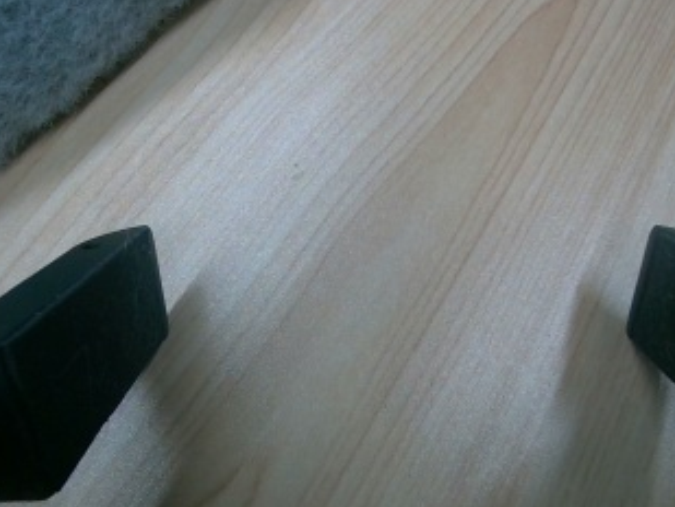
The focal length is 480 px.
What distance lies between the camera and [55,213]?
0.111 metres

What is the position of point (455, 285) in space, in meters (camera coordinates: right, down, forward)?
(0.025, 0.007, 0.100)

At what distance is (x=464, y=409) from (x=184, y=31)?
11.9cm

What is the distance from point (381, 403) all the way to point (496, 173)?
59 mm

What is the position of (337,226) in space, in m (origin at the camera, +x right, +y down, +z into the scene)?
(0.000, -0.006, 0.106)

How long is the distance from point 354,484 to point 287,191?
0.063 meters

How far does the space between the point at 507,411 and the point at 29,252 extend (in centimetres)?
10.6

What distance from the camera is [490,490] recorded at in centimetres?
8.5

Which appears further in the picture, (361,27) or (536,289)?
(361,27)

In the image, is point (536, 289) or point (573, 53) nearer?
point (536, 289)

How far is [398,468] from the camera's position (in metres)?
0.087

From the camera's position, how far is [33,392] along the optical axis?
5.7cm

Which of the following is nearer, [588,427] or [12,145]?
[588,427]

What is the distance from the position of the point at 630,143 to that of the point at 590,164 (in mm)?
13

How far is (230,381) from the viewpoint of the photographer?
3.72 inches

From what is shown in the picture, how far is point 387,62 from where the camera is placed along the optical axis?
0.405ft

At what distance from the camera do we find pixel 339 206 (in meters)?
0.108

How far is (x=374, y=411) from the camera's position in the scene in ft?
0.298

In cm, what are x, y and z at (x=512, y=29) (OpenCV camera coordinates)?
(4.8, -6.1, 12.6)

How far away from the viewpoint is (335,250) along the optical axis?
0.104m

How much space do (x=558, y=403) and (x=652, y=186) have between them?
0.187 feet
